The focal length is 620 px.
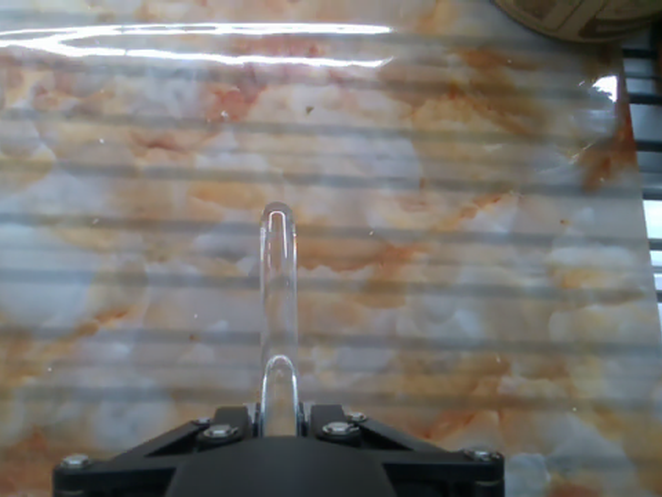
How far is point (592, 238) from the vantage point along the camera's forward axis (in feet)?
1.612

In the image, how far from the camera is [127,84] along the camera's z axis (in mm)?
465

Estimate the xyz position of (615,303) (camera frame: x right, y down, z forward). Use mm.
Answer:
(212, 41, 483)

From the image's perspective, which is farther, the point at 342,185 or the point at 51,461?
the point at 342,185

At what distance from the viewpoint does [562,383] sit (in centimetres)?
46.6

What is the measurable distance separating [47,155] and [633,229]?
44.6cm

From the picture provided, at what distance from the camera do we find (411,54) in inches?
19.74

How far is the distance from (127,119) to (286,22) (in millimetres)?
147

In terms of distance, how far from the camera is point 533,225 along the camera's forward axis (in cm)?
48.6

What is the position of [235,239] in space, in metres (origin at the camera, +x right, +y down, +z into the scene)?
(-0.070, -0.007, 0.453)

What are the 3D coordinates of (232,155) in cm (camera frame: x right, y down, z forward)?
(-7.4, -7.0, 46.5)

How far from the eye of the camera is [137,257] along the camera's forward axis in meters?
0.440

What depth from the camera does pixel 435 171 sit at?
1.589 feet

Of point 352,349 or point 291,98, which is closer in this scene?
point 352,349

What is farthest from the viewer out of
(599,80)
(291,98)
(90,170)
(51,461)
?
(599,80)

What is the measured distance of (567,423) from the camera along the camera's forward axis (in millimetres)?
461

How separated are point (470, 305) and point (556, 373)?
77mm

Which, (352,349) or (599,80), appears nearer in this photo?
(352,349)

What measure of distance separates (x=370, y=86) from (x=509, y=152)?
12.0 centimetres

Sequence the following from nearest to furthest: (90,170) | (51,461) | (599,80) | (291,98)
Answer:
(51,461)
(90,170)
(291,98)
(599,80)

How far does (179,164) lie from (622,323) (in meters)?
0.350

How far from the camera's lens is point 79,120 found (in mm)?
454

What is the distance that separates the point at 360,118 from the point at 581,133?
0.577ft
